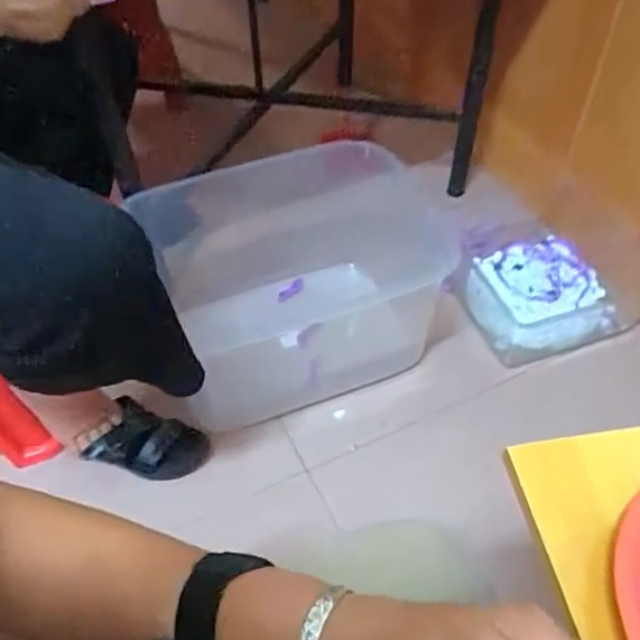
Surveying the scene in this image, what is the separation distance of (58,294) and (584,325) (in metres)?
0.869

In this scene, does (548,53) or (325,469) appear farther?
(548,53)

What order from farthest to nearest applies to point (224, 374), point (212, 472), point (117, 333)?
1. point (224, 374)
2. point (212, 472)
3. point (117, 333)

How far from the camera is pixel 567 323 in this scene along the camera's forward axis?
1.104 metres

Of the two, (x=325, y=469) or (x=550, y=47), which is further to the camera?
(x=550, y=47)

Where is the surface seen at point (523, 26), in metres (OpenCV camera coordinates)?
(0.357, -0.510, 1.137)

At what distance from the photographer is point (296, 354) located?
1.137m

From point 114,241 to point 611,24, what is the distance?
92.4cm

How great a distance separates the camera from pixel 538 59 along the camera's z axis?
1.205 m

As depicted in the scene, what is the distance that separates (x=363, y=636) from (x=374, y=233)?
1.182 m

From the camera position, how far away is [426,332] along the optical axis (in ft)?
3.684

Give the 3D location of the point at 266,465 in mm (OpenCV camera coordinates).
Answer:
(-85, 232, 986)

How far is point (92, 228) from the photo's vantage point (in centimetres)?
54.9

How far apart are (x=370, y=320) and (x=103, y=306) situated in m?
0.595

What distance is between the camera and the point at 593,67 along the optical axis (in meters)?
1.160

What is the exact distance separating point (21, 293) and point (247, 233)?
0.810 metres

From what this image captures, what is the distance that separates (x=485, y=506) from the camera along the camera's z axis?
969mm

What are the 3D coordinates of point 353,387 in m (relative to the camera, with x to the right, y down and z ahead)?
(0.057, 0.114, 1.056)

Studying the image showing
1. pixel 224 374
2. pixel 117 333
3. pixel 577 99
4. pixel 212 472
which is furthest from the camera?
pixel 577 99

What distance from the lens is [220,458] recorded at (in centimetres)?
98.7

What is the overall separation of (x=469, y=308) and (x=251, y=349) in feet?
1.289

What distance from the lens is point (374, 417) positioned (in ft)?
3.372

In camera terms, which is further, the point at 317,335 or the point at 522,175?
the point at 522,175
